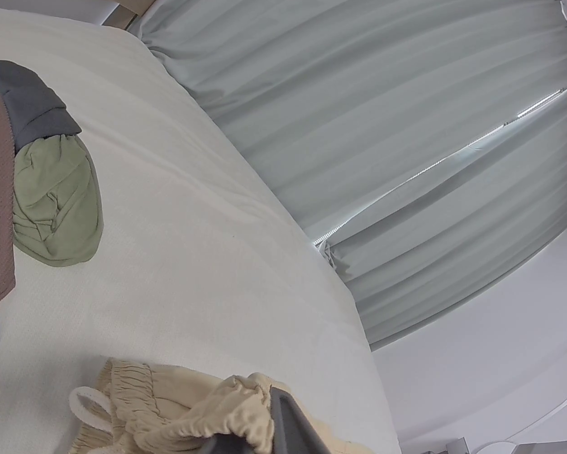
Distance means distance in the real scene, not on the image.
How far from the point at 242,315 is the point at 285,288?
23.7cm

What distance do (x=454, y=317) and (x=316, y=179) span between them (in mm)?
1755

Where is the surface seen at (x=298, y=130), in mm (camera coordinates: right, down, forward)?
(76, -454, 1093)

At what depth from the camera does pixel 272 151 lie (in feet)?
3.729

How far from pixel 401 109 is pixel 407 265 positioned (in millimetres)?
1027

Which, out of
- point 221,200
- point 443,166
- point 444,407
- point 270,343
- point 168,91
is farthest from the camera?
point 444,407

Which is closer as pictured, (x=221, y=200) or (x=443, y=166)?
(x=221, y=200)

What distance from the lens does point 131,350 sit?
164 millimetres

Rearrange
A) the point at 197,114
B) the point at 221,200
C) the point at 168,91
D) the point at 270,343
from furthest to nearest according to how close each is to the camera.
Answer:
1. the point at 197,114
2. the point at 168,91
3. the point at 221,200
4. the point at 270,343

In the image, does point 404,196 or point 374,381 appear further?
point 404,196

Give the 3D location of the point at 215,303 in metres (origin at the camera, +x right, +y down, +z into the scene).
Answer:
(-0.095, 0.107, 0.308)

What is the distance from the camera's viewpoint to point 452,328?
1691 millimetres

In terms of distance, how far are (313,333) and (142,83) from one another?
82.6 centimetres

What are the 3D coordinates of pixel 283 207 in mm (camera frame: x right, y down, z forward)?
(1, -97, 1207)

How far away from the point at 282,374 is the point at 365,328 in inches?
67.80

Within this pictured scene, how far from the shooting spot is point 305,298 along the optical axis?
672 millimetres

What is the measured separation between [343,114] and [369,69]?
24.1 centimetres

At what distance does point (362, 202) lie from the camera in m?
1.291

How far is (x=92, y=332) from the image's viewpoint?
0.469ft

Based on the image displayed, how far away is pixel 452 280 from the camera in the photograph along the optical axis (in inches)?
63.52

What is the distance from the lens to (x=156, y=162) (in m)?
0.384

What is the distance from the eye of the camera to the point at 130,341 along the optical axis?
0.169 m
